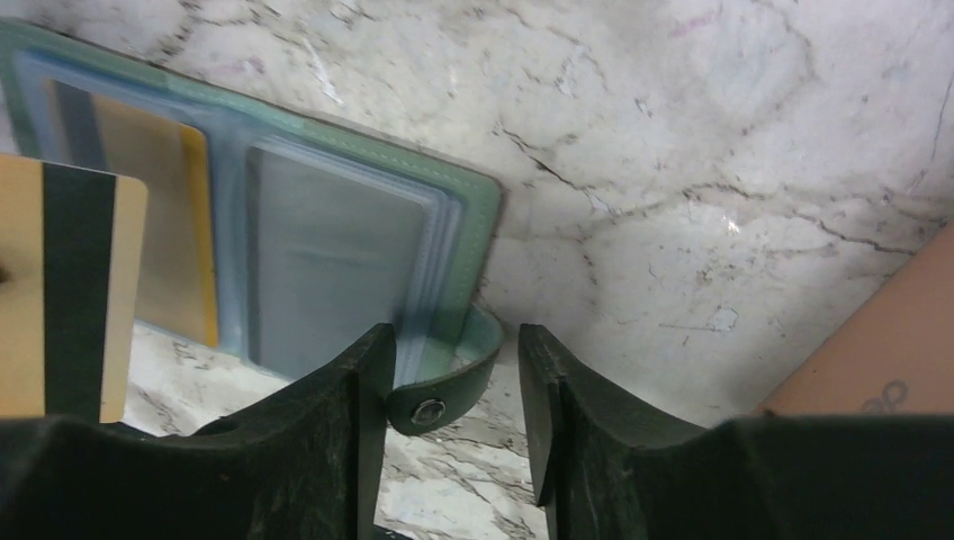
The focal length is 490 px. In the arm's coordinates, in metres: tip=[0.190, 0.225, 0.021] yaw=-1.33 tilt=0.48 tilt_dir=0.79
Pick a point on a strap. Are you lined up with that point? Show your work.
Strap: at (432, 402)
Going straight down, the gripper lands at: (458, 333)
Error right in the image ≈ 0.001 m
Error up in the image ≈ -0.006 m
Image right, in the arm's axes = (cos(yaw), sin(yaw)) = (cos(-1.33), sin(-1.33)) = (0.238, -0.971)
Image up, in the arm's axes = (-sin(yaw), cos(yaw)) = (0.971, 0.238)
Move = error right × image right + error up × image up = 0.001 × (0.238, -0.971) + (-0.006) × (0.971, 0.238) = (-0.006, -0.002) m
Goal = tip + move = (0.190, 0.225) + (-0.006, -0.002) = (0.184, 0.223) m
Distance to move = √((-0.006)² + (-0.002)²) = 0.006 m
Lined up (within 0.02 m)? 0.006 < 0.02, so yes
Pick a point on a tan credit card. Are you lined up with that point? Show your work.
Tan credit card: at (71, 207)
Going straight down, the gripper lands at: (458, 333)
Error right in the image ≈ -0.078 m
Error up in the image ≈ 0.048 m
Image right, in the arm's axes = (cos(yaw), sin(yaw)) = (cos(-1.33), sin(-1.33)) = (0.238, -0.971)
Image up, in the arm's axes = (-sin(yaw), cos(yaw)) = (0.971, 0.238)
Move = error right × image right + error up × image up = -0.078 × (0.238, -0.971) + 0.048 × (0.971, 0.238) = (0.028, 0.087) m
Goal = tip + move = (0.190, 0.225) + (0.028, 0.087) = (0.218, 0.312) m
Distance to move = √(0.028² + 0.087²) = 0.091 m
Lined up (within 0.02 m)? 0.091 ≥ 0.02, so no
